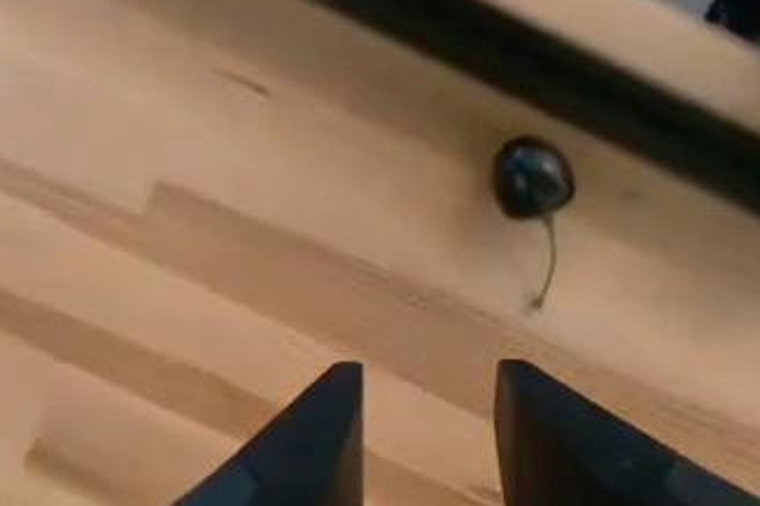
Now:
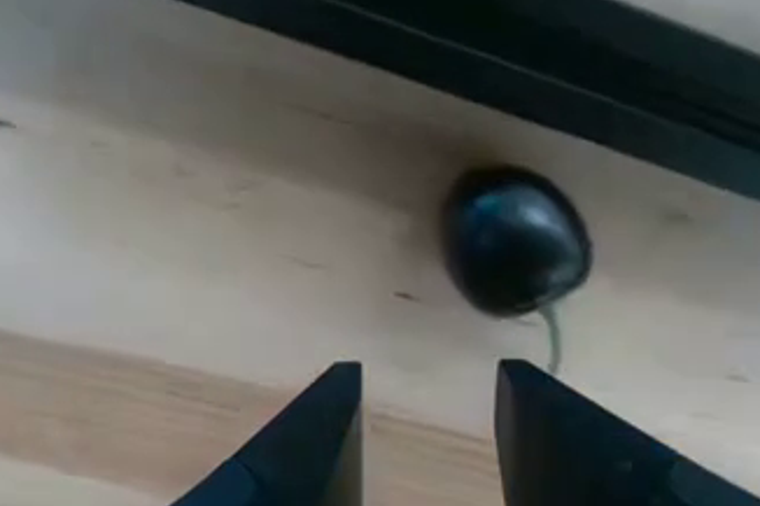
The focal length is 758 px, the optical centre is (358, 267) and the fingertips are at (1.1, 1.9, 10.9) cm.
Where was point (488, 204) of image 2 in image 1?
[519, 158]
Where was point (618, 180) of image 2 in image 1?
[598, 160]
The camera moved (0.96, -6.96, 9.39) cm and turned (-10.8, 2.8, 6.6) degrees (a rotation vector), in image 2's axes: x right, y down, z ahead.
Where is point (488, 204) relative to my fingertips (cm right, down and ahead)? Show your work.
Same point in image 1: (519, 158)
Lens distortion: small
With the camera's turn undone = (519, 158) rotated by (10.8, -2.8, -6.6) degrees = (465, -9)
Parallax in y = -9 - 204 = -213 px
Pixels from centre = -9 - 267 = -276 px
Depth = (focal length * move down - pixels from centre * move ahead) / parallax = (758 * (-6.96) - (-276) * 9.39) / (-213) = (-5275.68 - (-2591.64)) / (-213) = -2684.04 / (-213) = 12.6 cm
Right of the camera = (x - centre x) * depth / focal length = (488 - 358) * 12.6 / 758 = 2.2 cm
Down from the camera = (y - centre y) * depth / focal length = (204 - 267) * 12.6 / 758 = -1.0 cm
From the fingertips = (right, down, depth) - fingertips = (2.2, -1.0, 12.6) - (1.1, 1.9, 10.9) = (1.1, -2.9, 1.7) cm
Is that point where the fingertips would close? no
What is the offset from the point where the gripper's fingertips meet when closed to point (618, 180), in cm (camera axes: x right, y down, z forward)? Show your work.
Same point in image 1: (598, 160)
Lens distortion: small
With the camera's turn undone = (598, 160) rotated by (10.8, -2.8, -6.6) degrees = (546, -15)
Parallax in y = -15 - 180 = -195 px
Pixels from centre = -15 - 267 = -282 px
Depth = (focal length * move down - pixels from centre * move ahead) / parallax = (758 * (-6.96) - (-282) * 9.39) / (-195) = (-5275.68 - (-2647.98)) / (-195) = -2627.7 / (-195) = 13.5 cm
Right of the camera = (x - centre x) * depth / focal length = (618 - 358) * 13.5 / 758 = 4.6 cm
Down from the camera = (y - centre y) * depth / focal length = (180 - 267) * 13.5 / 758 = -1.5 cm
From the fingertips = (right, down, depth) - fingertips = (4.6, -1.5, 13.5) - (1.1, 1.9, 10.9) = (3.5, -3.4, 2.6) cm
Is that point where the fingertips would close? no
